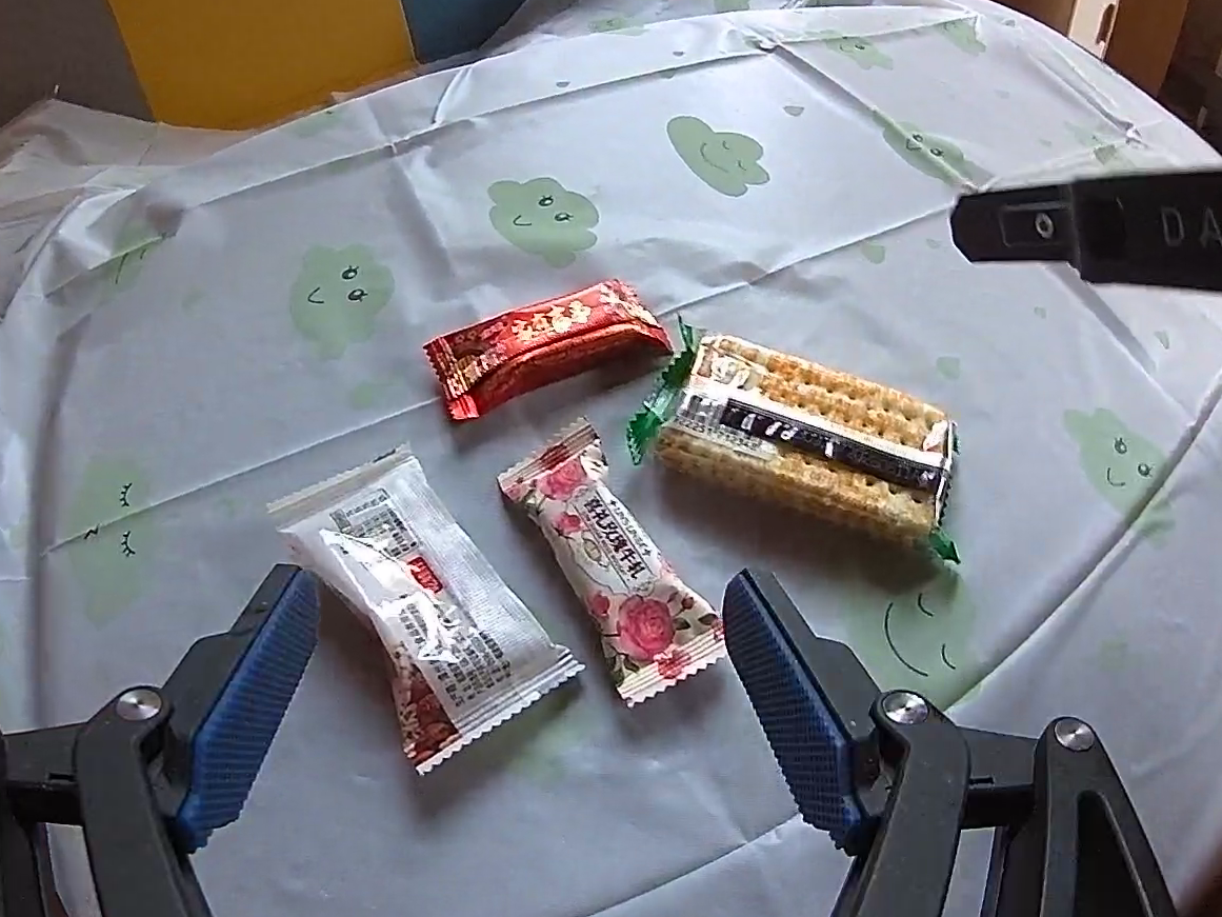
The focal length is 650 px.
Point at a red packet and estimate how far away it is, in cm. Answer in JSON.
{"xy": [551, 347], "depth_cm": 21.0}
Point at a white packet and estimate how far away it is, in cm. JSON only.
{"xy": [419, 611], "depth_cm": 16.0}
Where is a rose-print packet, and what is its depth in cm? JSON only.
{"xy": [619, 569], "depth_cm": 16.2}
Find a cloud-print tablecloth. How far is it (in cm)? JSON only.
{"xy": [629, 874], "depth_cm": 12.5}
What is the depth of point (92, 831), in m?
0.044
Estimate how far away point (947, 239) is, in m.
0.241
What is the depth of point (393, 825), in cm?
13.8
